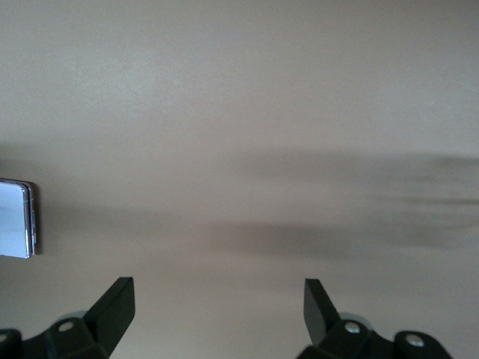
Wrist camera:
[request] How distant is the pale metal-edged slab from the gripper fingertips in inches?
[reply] 10.8 inches.
